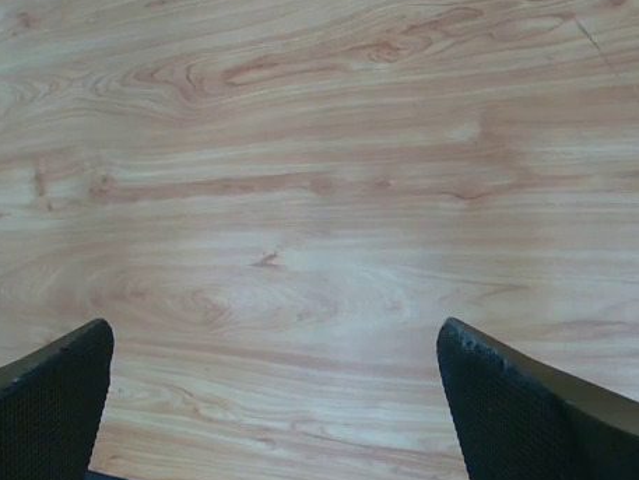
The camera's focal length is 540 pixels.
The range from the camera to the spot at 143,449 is 0.474m.
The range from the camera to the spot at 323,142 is 0.427m.
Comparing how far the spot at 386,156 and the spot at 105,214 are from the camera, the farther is the spot at 105,214.
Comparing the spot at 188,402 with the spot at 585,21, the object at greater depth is the spot at 188,402.
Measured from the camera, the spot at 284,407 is 0.424m away.
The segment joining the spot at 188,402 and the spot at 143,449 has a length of 0.070m.
